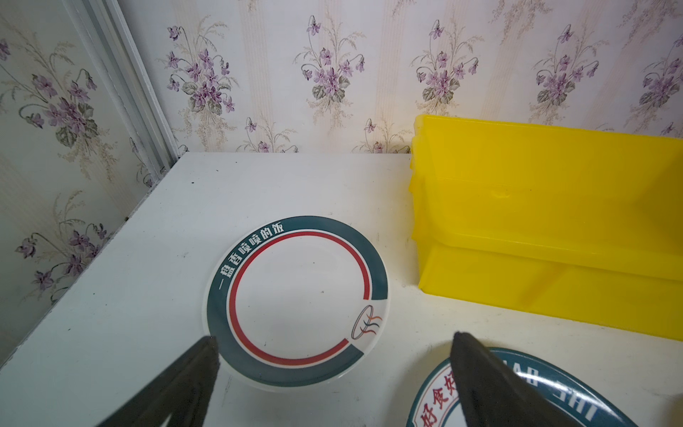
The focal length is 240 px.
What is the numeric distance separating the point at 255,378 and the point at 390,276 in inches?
6.23

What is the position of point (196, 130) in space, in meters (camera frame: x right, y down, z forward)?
(-0.276, -0.146, 0.470)

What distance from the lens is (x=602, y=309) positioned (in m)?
0.21

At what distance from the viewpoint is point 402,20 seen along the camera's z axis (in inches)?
15.92

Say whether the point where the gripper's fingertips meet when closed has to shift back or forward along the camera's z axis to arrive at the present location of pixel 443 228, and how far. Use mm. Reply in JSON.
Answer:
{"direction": "forward", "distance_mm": 95}

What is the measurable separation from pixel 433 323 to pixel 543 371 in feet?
0.27

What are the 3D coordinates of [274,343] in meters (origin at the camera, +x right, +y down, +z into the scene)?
(-0.055, 0.111, 0.214)

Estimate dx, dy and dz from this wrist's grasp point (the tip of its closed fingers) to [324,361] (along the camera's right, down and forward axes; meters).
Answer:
(-0.009, 0.065, 0.103)

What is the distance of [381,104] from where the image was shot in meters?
0.47

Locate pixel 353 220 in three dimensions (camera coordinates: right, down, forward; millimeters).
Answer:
(22, 13, 335)

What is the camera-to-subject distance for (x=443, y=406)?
0.575 ft

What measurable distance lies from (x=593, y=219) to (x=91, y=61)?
0.74 metres

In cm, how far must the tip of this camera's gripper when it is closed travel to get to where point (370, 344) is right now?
12.1

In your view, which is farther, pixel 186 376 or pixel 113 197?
pixel 113 197

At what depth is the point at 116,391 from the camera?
0.19m

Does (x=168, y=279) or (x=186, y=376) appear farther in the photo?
(x=168, y=279)

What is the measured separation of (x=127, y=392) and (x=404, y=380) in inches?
8.60

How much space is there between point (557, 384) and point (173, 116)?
2.047 ft

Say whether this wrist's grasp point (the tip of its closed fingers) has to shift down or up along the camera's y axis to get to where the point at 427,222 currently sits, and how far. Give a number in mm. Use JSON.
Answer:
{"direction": "up", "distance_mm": 41}

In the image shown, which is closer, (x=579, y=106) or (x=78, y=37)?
(x=78, y=37)

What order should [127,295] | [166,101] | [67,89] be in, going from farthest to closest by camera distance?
[166,101], [67,89], [127,295]

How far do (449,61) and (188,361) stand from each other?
534 mm

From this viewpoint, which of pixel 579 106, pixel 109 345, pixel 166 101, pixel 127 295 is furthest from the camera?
pixel 579 106

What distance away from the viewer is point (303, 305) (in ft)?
0.79

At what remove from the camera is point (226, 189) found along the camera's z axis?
38.1 cm

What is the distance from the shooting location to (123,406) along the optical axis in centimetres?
6.2

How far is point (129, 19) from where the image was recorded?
38.9cm
